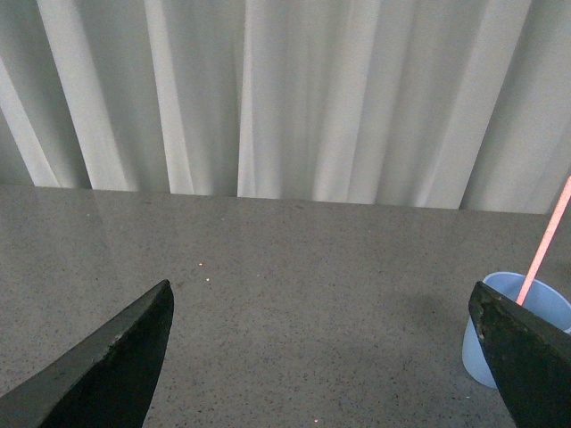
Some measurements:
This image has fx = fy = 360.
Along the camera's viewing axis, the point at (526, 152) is 61.2 centimeters out.
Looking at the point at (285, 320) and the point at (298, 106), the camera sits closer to the point at (285, 320).
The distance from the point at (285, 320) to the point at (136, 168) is 44.1 centimeters.
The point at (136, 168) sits 68.5 centimeters from the camera.
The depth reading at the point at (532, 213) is 68.8 centimeters.
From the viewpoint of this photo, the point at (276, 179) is 67.0 centimeters away.
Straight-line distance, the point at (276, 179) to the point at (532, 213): 50.3 centimeters.
